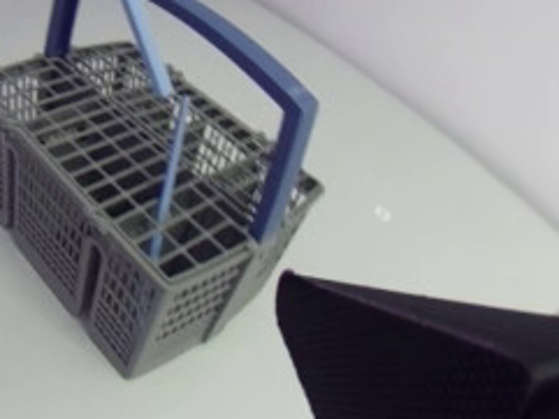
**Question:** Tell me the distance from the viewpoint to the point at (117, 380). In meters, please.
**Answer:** 0.331 m

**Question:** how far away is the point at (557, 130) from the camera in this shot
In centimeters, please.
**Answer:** 66.4 cm

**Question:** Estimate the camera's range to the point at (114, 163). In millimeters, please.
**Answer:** 305 mm

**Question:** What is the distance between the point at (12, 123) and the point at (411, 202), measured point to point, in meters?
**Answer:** 0.450 m

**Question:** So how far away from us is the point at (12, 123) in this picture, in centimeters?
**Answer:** 29.8 cm

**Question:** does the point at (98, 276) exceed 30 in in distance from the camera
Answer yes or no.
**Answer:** no

